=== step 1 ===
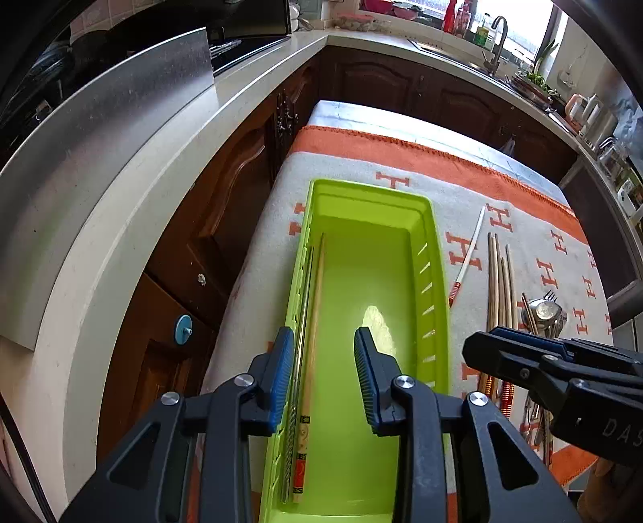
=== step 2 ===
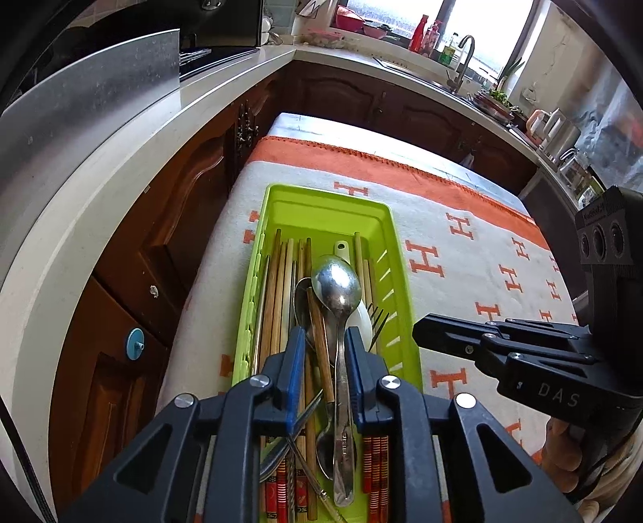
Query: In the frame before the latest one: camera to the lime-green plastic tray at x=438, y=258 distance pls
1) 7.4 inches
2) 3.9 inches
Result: 1) 7.4 inches
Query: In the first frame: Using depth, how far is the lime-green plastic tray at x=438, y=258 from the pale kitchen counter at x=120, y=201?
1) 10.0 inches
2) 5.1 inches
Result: 1) 10.0 inches
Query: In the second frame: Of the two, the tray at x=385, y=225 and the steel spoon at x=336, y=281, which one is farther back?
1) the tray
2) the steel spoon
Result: 1) the tray
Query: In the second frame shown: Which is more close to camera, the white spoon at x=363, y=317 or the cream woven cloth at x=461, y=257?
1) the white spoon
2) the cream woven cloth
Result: 1) the white spoon
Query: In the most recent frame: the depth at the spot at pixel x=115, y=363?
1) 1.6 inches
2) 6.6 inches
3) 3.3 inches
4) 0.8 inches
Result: 2) 6.6 inches
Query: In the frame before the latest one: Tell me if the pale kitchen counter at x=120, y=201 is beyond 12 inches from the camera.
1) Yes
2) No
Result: 2) No
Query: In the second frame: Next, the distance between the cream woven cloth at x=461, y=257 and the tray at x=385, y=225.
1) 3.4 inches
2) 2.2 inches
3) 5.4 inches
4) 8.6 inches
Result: 3) 5.4 inches
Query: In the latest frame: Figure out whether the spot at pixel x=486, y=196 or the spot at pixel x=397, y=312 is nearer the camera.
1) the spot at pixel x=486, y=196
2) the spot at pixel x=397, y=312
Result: 2) the spot at pixel x=397, y=312
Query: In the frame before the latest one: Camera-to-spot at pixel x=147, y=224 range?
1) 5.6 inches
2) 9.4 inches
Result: 1) 5.6 inches
